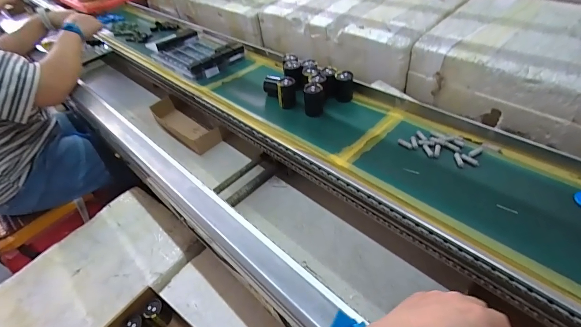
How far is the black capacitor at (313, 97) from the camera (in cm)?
60.8
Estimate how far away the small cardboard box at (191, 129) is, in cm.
81.1
